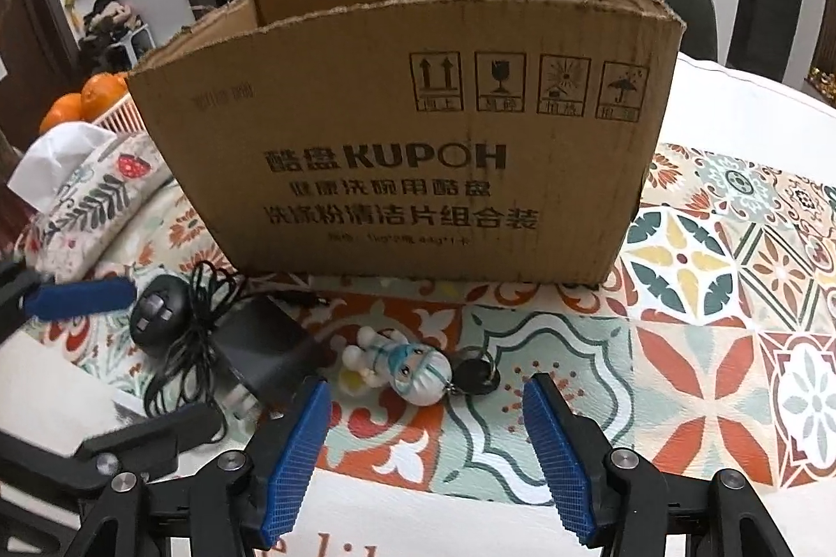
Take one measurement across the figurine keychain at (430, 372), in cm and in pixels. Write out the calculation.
Actual size ≈ 7.4 cm
Endpoints: (342, 354), (496, 387)
Size in the image = sqrt((496 - 342)^2 + (387 - 354)^2) = 157 px
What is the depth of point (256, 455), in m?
0.078
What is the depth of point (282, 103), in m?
0.133
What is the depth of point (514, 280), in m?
0.212
